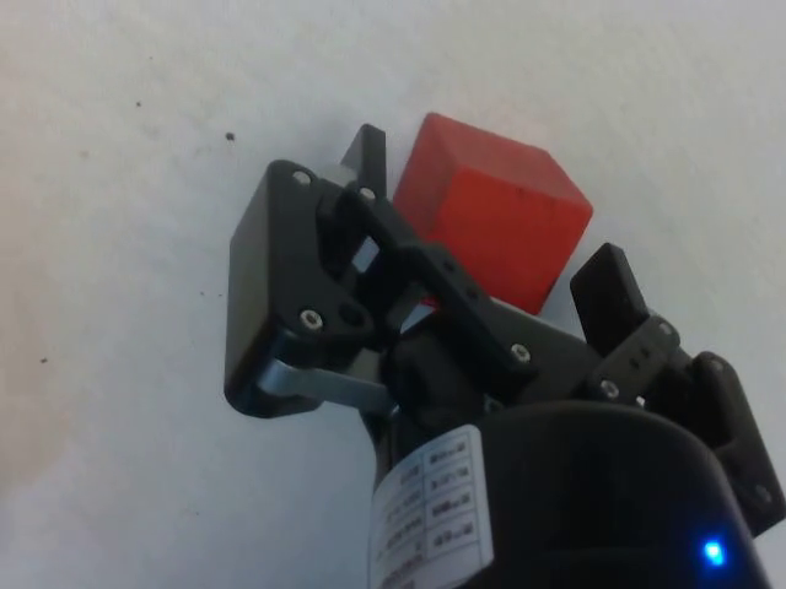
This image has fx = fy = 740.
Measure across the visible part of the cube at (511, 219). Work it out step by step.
Physical size: about 6.7 cm
Opposite edges: (405, 166), (574, 251)
Size in the image = sqrt((574 - 405)^2 + (251 - 166)^2) = 189 px
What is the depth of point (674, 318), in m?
0.33
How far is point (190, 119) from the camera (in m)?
0.25
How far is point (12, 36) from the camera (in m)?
0.23
